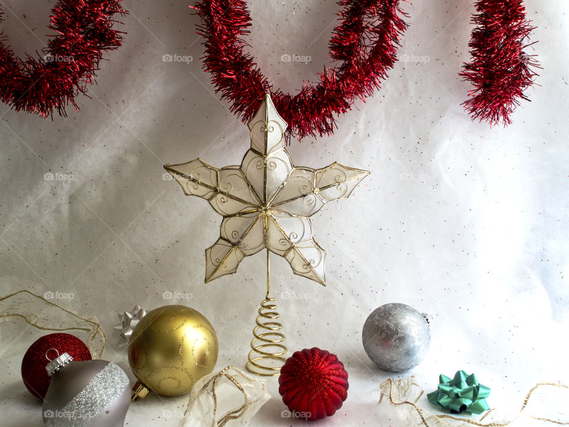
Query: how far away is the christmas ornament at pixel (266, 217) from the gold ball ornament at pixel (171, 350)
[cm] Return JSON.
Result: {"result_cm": 14.5}
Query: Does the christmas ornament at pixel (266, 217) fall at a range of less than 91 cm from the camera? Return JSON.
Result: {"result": true}
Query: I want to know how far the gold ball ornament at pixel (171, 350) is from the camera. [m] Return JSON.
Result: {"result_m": 0.625}
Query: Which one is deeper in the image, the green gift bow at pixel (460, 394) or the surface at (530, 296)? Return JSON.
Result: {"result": "surface at (530, 296)"}
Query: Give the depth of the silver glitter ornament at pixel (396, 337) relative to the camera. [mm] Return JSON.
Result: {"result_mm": 680}
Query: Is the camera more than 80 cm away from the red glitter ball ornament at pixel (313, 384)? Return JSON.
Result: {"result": false}
